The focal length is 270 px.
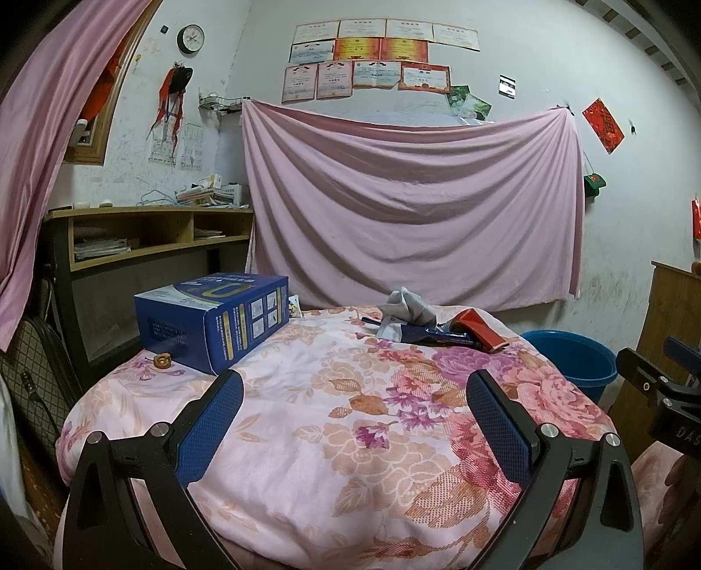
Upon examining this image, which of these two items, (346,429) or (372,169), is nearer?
(346,429)

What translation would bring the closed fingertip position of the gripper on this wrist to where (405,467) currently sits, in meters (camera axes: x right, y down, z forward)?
(0.035, 0.076, 0.015)

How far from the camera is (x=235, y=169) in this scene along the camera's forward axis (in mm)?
1308

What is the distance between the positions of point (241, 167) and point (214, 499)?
1.55 m

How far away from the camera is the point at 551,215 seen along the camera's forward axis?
3.480 ft

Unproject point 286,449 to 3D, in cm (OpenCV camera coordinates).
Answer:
(-4.6, 10.7, 16.3)

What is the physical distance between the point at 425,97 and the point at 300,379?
4.783 feet

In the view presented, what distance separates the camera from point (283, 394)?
23.0 cm

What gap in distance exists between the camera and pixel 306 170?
3.989 feet

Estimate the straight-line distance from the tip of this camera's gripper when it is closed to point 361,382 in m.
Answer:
0.14

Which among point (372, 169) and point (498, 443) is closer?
point (498, 443)

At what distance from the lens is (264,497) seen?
0.13 meters

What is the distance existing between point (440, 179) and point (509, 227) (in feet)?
1.37

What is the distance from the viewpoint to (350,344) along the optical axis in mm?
346

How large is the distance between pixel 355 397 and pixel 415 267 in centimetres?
107.7

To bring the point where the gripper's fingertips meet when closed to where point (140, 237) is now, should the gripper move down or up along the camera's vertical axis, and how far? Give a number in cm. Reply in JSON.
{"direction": "up", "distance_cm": 26.6}

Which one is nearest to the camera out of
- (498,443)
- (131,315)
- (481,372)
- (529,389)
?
(498,443)

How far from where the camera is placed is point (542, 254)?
3.653 ft

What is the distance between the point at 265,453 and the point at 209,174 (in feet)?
5.24

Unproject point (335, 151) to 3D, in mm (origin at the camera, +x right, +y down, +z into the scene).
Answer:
(-79, -704, 1181)

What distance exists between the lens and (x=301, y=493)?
131 mm

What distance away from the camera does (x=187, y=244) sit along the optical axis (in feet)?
2.73

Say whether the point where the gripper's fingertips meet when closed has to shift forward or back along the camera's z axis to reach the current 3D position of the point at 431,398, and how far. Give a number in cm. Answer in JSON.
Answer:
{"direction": "forward", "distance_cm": 10.2}

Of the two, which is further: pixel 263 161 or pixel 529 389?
pixel 263 161

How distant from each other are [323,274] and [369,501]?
1.18 meters

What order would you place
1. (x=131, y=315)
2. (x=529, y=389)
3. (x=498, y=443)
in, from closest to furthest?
(x=498, y=443), (x=529, y=389), (x=131, y=315)

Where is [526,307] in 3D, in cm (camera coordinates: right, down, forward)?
(96.4, 6.3, 126.1)
